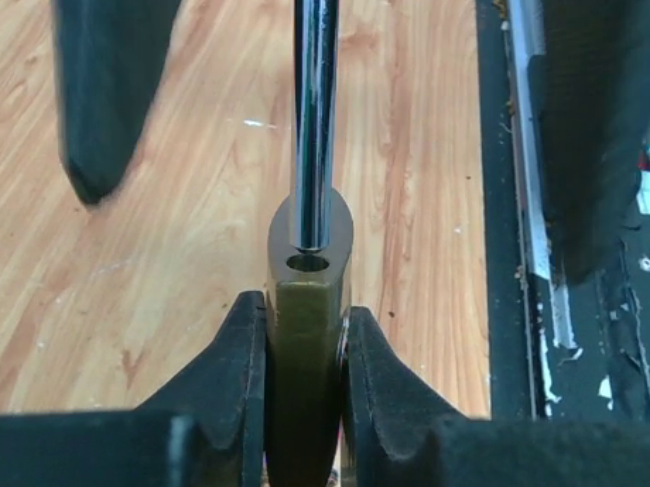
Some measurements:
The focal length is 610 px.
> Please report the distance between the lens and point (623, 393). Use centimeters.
approximately 35.9 centimeters
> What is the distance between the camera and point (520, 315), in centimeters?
approximately 39.3 centimeters
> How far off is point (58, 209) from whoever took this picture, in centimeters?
approximately 39.8 centimeters
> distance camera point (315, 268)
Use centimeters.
approximately 10.2 centimeters
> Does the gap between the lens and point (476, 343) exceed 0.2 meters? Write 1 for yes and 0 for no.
1
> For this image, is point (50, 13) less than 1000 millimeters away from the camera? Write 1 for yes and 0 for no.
1
